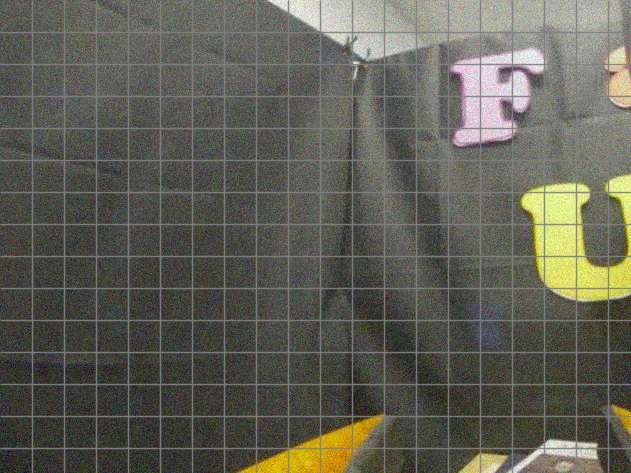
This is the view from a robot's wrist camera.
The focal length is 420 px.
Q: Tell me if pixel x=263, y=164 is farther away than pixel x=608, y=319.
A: yes
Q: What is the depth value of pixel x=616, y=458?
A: 8.9 cm
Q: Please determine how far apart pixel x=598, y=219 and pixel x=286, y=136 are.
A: 89.5 cm
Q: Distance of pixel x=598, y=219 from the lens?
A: 81.3 cm
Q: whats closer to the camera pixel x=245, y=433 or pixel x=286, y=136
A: pixel x=245, y=433
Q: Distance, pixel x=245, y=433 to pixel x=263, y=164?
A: 75.9 cm
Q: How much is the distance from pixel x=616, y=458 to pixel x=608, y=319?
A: 87.8 cm
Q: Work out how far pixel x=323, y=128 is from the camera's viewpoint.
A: 128.6 cm
